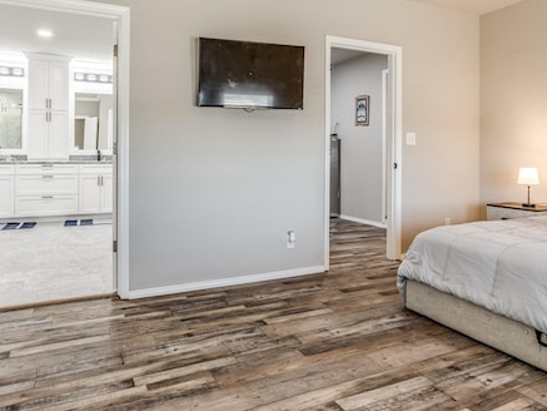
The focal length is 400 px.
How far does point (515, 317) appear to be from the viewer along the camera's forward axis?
2.20m

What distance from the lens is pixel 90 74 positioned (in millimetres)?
6415

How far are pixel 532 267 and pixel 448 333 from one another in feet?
2.29

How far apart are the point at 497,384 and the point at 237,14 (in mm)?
2980

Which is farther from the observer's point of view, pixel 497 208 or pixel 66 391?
pixel 497 208

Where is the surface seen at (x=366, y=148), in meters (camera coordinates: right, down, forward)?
(1.43, -0.90, 6.29)

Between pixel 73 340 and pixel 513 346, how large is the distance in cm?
244

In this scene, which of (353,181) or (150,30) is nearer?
(150,30)

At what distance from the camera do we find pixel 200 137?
314 centimetres

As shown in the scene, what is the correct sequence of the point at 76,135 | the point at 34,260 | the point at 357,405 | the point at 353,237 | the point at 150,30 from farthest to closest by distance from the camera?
1. the point at 76,135
2. the point at 353,237
3. the point at 34,260
4. the point at 150,30
5. the point at 357,405

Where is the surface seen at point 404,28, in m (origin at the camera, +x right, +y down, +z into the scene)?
(1.33, -1.80, 4.00)

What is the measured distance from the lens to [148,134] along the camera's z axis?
2943 mm

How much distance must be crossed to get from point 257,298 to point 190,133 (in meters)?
1.37

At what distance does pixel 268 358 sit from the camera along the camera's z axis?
223 centimetres

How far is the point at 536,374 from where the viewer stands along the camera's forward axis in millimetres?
2167

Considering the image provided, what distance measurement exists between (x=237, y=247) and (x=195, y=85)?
1.36 metres

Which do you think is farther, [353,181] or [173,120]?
[353,181]

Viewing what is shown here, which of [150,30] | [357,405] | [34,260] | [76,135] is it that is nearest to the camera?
[357,405]

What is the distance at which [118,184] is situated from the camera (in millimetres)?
2929

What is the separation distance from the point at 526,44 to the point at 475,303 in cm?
307

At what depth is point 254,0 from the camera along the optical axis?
323 cm

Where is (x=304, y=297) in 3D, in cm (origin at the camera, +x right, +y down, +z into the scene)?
(23, 69, 316)

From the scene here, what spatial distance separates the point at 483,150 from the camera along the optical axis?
4.58 m
